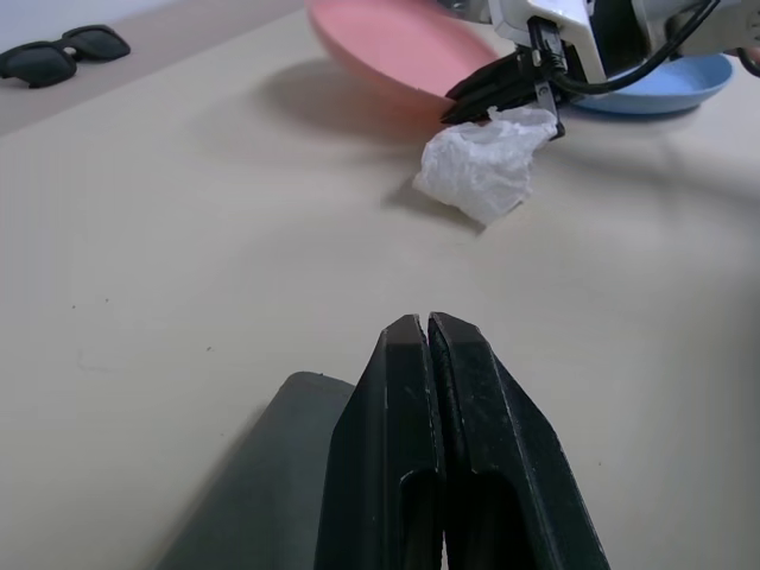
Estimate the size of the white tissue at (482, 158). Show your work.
True size: about 6.4 cm
Edge pixels: (461, 209), (502, 112)
Size in pixels = sqrt((502 - 461)^2 + (209 - 112)^2) = 105 px
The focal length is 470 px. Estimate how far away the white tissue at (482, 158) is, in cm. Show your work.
Depth = focal length * true size / size in pixels = 470 * 6.4 / 105 = 28.6 cm
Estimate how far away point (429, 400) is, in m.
0.07
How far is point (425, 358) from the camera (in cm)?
7.5
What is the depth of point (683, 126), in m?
0.40
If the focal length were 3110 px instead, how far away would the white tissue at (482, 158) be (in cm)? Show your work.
Depth = focal length * true size / size in pixels = 3110 * 6.4 / 105 = 189.6 cm
